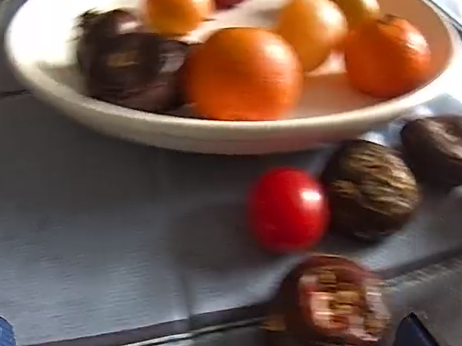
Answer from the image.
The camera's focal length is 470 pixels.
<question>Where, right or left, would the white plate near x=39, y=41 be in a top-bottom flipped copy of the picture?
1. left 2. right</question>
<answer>1</answer>
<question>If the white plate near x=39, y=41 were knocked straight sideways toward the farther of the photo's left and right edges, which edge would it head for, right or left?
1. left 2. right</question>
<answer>2</answer>
